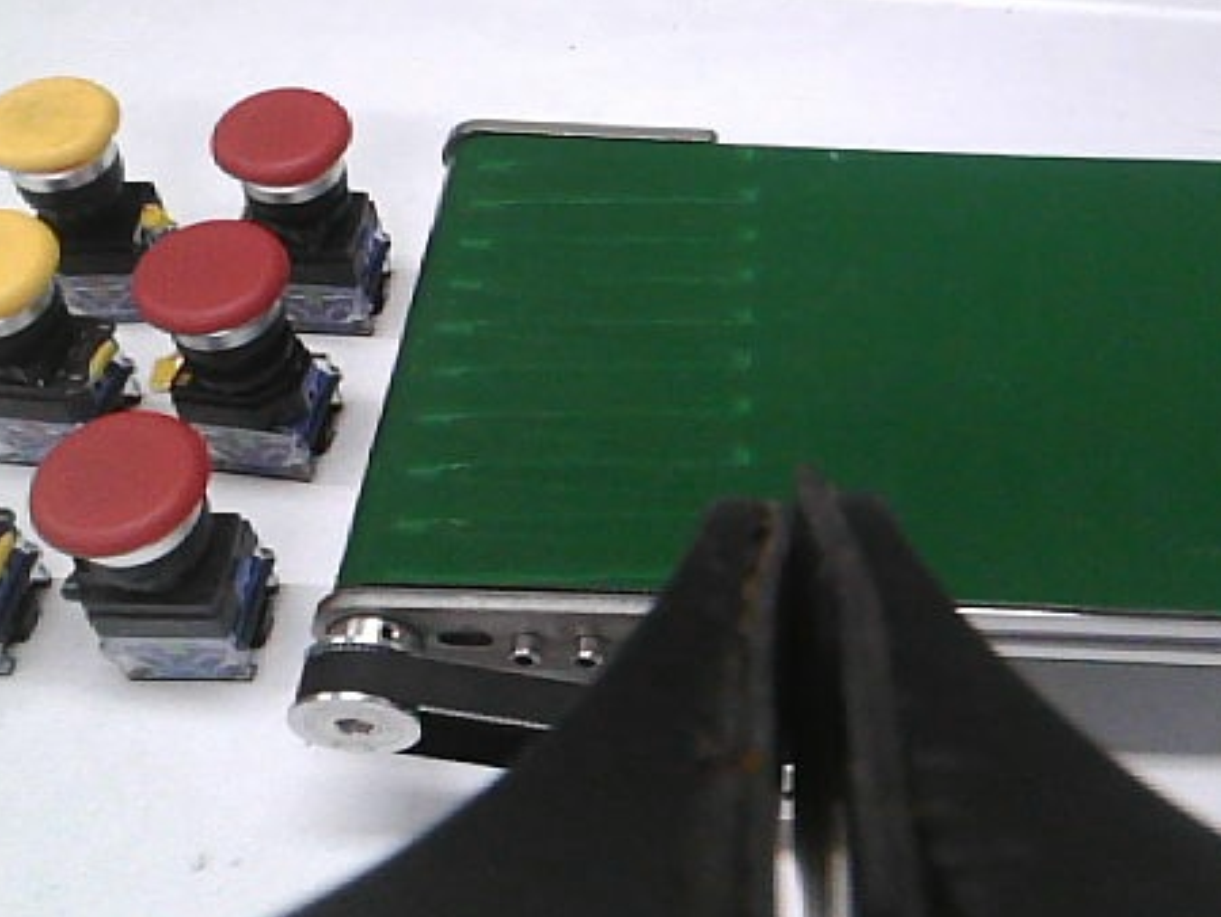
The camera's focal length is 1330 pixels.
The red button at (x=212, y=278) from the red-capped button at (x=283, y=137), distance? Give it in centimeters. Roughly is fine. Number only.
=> 5
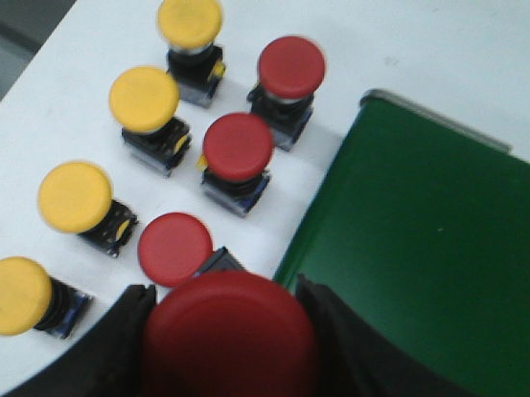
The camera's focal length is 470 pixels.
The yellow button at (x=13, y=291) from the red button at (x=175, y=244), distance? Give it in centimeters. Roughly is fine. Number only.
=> 8
